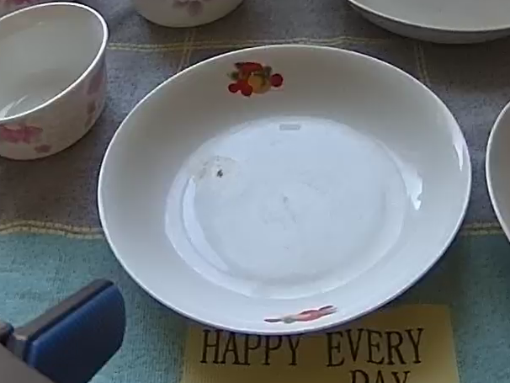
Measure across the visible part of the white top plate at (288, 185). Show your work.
Physical span ≈ 17.9 cm
Edges: (100, 173), (465, 206)
Apparent span = √((465 - 100)² + (206 - 173)²) = 366 px
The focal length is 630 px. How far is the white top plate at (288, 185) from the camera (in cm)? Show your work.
Distance = focal length × physical span / apparent span = 630 × 17.9 / 366 = 30.8 cm
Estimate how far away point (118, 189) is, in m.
0.300
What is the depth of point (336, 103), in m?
0.359
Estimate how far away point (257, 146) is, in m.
0.348
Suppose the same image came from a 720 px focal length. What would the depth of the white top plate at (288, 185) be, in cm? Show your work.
Distance = focal length × physical span / apparent span = 720 × 17.9 / 366 = 35.2 cm
